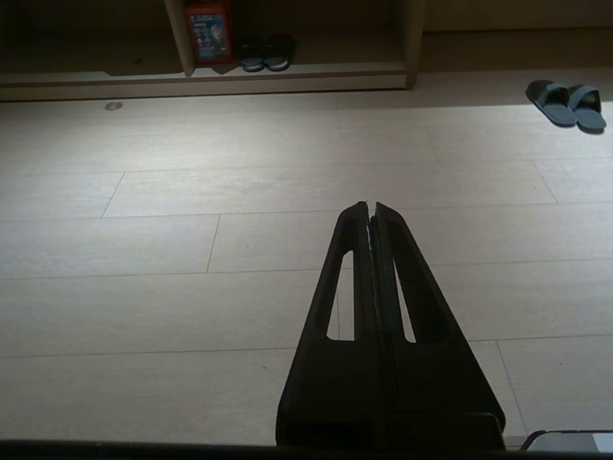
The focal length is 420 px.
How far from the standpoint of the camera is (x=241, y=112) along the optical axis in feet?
4.823

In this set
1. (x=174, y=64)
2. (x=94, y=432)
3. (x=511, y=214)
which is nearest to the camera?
(x=94, y=432)

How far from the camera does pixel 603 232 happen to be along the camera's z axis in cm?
97.7

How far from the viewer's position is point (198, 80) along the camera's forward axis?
5.002 feet

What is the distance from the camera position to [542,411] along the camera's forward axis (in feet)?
2.272

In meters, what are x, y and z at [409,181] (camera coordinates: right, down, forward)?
(0.292, -0.136, 1.158)

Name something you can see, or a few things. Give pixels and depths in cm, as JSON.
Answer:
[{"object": "slippers", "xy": [562, 101], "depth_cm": 136.8}, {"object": "shoe shelf", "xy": [83, 75], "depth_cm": 158.0}]

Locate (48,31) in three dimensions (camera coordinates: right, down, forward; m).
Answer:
(-1.120, -0.865, 1.886)

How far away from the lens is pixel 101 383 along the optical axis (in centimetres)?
79.9

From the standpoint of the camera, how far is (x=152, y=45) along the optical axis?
5.656 ft

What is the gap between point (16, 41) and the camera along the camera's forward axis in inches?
70.95

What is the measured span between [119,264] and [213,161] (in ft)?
1.400

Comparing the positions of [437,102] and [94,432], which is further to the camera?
[437,102]

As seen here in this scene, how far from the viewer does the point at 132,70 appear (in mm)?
1583

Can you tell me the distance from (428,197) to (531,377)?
1.717 feet

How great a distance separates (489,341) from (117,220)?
3.104 ft

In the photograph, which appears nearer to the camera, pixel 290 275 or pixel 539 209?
pixel 290 275

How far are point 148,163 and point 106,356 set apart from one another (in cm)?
64.5
